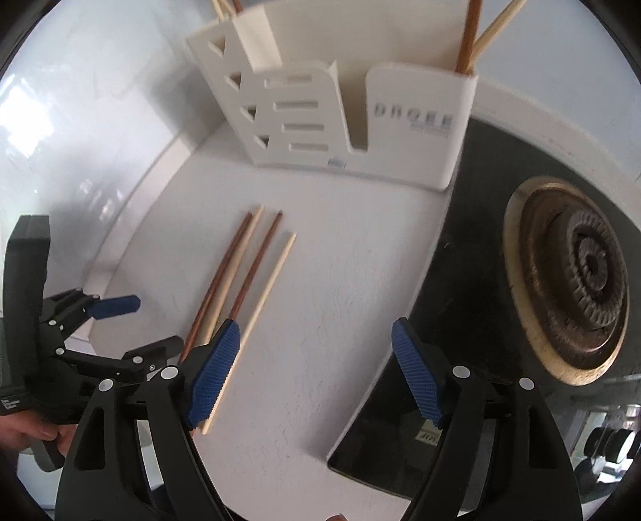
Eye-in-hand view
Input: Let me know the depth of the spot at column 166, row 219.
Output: That's 26.3 centimetres.
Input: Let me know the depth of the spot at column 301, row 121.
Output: That's 17.9 centimetres.
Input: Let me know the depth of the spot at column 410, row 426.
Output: That's 13.4 centimetres.
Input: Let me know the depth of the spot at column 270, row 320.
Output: That's 18.9 centimetres.
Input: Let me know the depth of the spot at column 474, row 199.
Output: That's 18.5 centimetres.
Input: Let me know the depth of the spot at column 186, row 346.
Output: That's 19.0 centimetres.
